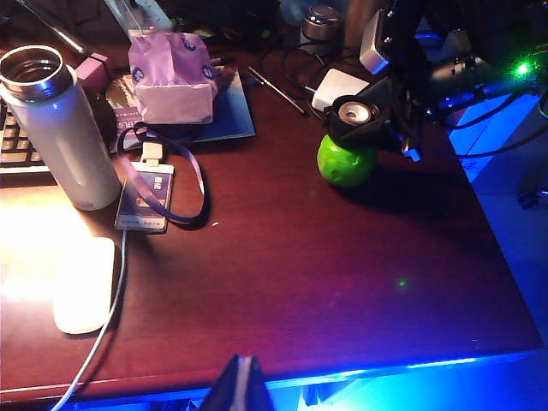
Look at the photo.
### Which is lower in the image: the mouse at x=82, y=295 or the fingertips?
The fingertips.

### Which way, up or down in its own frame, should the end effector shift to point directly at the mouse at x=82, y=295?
Down.

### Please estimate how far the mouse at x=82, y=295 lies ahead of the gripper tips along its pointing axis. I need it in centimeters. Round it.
26 cm.

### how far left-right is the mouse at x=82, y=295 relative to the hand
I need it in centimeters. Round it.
Left: 21 cm.

